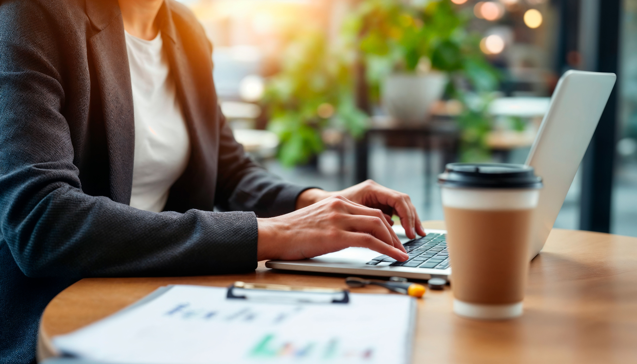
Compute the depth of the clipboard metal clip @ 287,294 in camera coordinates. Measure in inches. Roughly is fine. approximately 29in
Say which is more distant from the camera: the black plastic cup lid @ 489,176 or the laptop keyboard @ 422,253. the laptop keyboard
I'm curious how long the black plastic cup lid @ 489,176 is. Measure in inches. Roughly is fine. approximately 3in
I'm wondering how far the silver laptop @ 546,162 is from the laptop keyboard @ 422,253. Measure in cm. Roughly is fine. approximately 18cm
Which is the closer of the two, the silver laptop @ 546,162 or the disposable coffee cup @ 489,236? the disposable coffee cup
